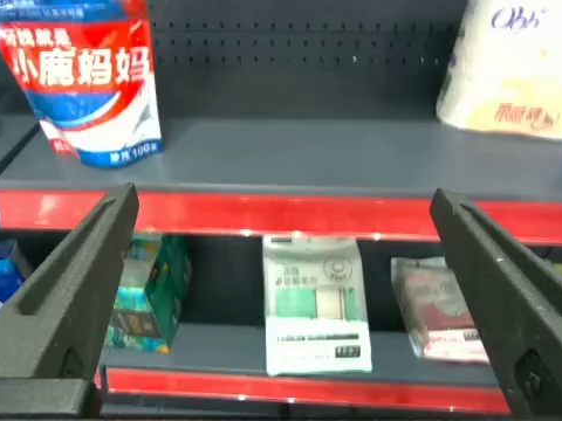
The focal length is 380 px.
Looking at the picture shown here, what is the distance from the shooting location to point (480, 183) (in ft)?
1.24

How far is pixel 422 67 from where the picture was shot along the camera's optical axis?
1.924 feet

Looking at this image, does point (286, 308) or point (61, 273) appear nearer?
point (61, 273)

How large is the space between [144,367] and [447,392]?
52.2 cm

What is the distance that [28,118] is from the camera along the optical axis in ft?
1.56

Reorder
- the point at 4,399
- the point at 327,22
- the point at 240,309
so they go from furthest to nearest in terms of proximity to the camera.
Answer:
the point at 240,309, the point at 327,22, the point at 4,399

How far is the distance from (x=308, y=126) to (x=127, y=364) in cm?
52.3

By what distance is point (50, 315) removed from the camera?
0.247ft

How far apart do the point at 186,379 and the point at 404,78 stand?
23.74 inches

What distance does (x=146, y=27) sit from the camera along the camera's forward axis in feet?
1.14

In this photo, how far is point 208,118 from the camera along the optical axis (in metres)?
0.47

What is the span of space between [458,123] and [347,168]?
0.16m

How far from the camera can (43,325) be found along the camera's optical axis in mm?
73

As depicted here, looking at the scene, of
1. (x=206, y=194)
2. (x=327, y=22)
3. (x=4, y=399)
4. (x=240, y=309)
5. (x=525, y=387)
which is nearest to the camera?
(x=4, y=399)

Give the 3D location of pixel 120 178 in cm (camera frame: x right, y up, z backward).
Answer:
(-16.7, 3.3, -38.3)

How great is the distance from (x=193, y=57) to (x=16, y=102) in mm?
256

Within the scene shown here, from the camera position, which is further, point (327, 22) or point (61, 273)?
point (327, 22)

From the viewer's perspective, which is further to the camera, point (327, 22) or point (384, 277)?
point (384, 277)

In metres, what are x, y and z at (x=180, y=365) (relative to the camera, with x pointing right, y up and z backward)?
(-0.178, -0.274, -0.656)

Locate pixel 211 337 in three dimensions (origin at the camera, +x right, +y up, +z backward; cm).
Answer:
(-13.0, -23.5, -69.2)

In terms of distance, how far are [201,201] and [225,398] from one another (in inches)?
17.96

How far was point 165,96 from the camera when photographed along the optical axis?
0.51m

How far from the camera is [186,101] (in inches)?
19.73
